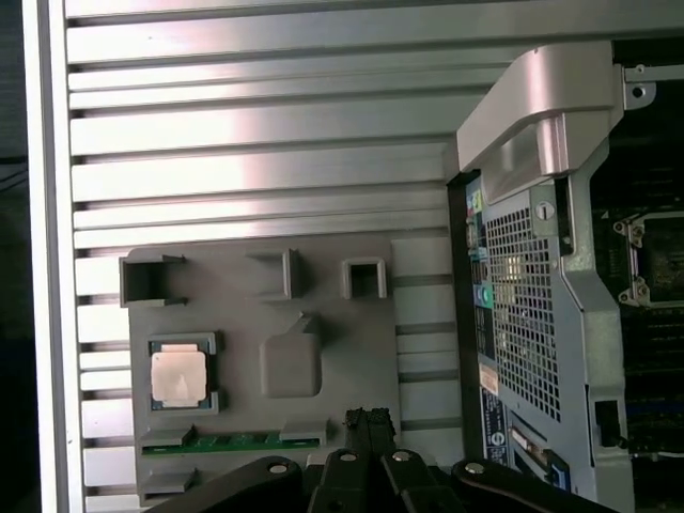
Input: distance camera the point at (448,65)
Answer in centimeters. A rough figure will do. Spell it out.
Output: thirty-six centimetres
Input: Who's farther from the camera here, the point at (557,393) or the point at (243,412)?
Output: the point at (243,412)
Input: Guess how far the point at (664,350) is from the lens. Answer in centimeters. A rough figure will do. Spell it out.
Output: thirty-three centimetres
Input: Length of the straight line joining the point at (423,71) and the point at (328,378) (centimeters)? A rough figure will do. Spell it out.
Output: twenty-seven centimetres
